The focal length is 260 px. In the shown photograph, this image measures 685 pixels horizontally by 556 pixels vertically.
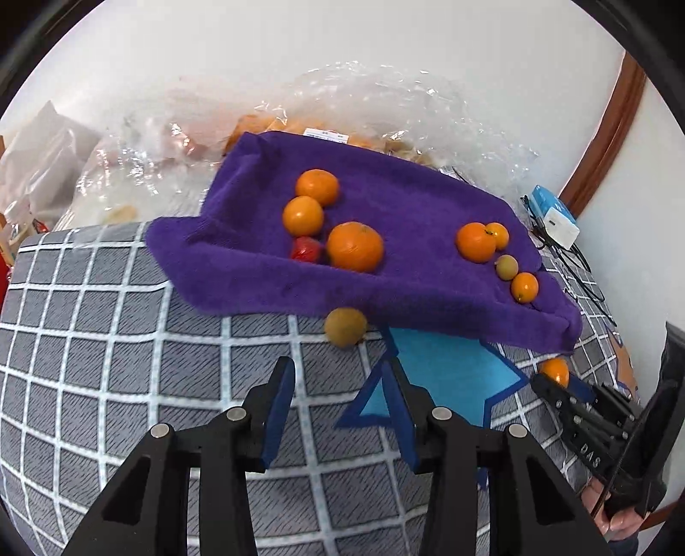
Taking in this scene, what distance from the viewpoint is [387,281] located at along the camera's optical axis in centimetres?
15.3

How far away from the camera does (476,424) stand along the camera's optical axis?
14.8 cm

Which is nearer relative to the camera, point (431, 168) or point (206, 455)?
point (206, 455)

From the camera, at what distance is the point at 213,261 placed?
130mm

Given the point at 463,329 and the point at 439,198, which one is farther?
the point at 439,198

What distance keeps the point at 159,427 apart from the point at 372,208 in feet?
0.809

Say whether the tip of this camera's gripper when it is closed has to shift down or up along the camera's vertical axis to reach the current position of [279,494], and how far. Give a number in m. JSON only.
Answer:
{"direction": "down", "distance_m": 0.065}

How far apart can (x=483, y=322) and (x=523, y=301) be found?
90 millimetres

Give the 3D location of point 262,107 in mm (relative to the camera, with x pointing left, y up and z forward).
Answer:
(100, 250, 272)

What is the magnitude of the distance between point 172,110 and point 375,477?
1.244 feet

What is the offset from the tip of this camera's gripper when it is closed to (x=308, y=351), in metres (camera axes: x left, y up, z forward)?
(0.018, 0.002, 0.025)

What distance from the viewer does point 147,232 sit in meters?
0.125

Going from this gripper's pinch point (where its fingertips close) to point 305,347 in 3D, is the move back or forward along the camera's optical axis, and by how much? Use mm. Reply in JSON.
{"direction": "forward", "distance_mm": 25}

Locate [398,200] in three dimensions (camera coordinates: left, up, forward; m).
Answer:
(-0.067, 0.107, 0.276)

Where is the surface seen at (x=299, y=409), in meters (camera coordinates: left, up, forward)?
(0.021, -0.062, 0.134)

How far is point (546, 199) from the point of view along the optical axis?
38.2cm

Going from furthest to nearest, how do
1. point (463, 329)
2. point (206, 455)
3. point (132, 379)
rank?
point (463, 329) → point (132, 379) → point (206, 455)

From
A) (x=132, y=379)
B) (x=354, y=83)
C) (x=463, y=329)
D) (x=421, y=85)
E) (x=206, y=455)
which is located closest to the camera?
(x=206, y=455)

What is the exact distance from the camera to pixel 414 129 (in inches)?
12.66

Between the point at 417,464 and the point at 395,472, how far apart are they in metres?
0.074

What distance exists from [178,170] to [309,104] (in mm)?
195

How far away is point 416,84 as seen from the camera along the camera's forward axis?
0.296 meters

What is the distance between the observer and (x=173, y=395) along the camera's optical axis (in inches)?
4.58

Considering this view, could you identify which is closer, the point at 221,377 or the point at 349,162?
the point at 221,377

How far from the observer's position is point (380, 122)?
31.7cm

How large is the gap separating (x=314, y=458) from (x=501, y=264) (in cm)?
24.4

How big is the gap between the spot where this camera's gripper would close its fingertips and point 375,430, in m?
0.046
